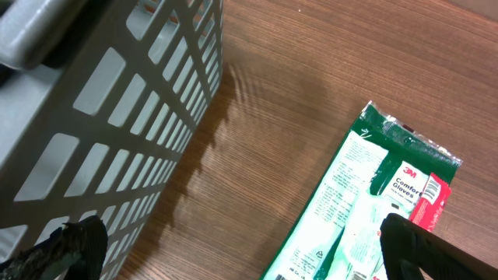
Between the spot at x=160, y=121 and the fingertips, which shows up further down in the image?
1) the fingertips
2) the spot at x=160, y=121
1
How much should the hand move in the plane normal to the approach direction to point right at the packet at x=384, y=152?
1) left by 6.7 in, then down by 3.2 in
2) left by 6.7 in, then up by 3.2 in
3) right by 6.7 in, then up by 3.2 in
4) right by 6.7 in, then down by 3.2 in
4
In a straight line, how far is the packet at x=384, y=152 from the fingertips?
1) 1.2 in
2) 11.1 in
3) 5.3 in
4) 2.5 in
2
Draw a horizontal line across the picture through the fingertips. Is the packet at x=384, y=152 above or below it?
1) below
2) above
2
